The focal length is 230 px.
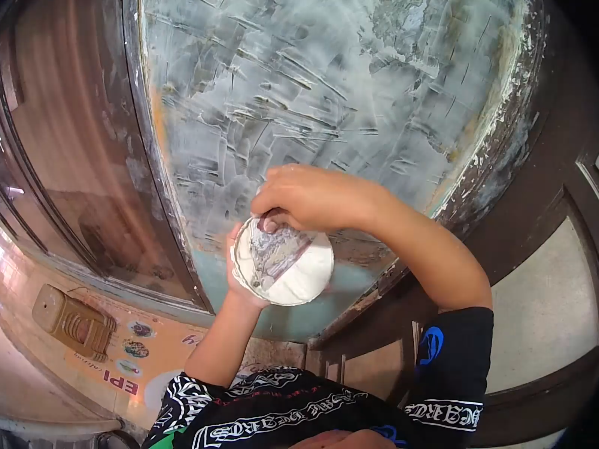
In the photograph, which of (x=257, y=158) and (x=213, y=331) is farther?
(x=257, y=158)

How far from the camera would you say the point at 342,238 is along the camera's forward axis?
53.4cm

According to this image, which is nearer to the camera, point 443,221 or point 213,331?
point 213,331

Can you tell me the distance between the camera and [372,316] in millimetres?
829

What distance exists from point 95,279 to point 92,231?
0.342 metres

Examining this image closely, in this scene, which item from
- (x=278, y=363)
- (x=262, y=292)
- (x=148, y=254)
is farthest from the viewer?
(x=148, y=254)

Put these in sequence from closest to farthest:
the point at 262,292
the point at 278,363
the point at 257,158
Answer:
the point at 262,292 < the point at 257,158 < the point at 278,363

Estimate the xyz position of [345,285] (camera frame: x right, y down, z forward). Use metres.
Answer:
(0.151, 0.193, 0.717)

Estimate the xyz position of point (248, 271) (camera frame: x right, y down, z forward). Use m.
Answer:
(-0.073, 0.068, 0.322)

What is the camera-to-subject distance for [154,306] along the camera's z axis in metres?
1.283

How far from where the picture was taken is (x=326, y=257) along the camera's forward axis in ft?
1.175

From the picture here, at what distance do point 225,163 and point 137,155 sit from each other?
0.206 metres

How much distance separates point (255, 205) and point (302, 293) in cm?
15.0

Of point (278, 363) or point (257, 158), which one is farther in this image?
point (278, 363)

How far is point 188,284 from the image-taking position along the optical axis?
0.844 meters

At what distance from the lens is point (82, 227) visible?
1.078 m

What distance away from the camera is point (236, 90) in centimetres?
28.5

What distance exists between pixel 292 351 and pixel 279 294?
131.6 cm

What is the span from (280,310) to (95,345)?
1.324 m

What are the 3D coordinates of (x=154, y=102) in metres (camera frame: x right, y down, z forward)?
(-0.233, -0.207, 0.285)

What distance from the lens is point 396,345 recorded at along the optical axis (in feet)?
1.977

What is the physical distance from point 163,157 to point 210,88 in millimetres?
178

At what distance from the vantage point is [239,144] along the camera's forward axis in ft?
1.173
